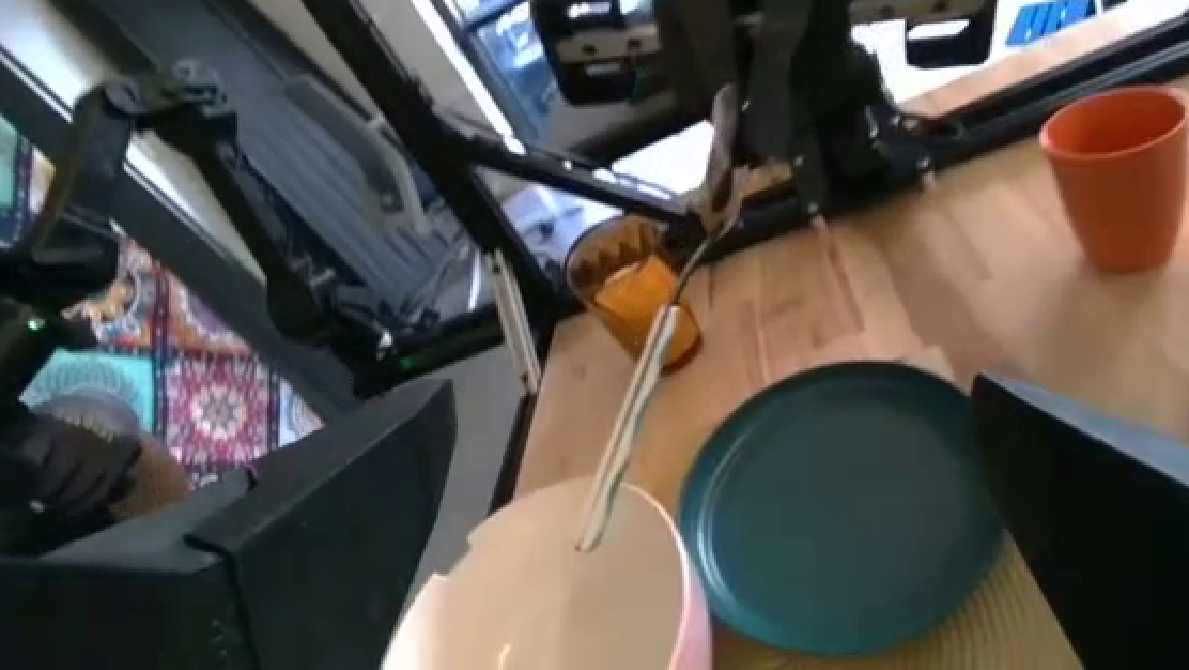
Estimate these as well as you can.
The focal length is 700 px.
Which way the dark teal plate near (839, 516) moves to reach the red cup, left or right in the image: right.
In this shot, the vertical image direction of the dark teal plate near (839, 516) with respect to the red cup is down.
